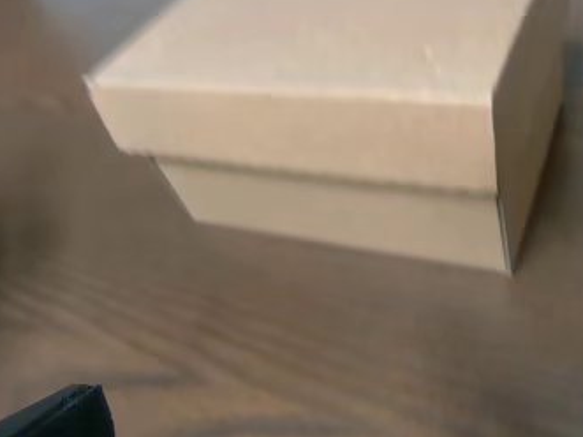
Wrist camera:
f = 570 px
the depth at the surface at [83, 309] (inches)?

Somewhere near 13.3 inches.

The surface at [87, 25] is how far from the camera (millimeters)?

631 millimeters.

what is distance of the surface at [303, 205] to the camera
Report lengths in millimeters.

Close to 277 millimeters.

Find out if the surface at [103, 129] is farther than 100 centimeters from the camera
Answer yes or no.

no

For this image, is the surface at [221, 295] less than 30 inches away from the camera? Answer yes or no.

yes

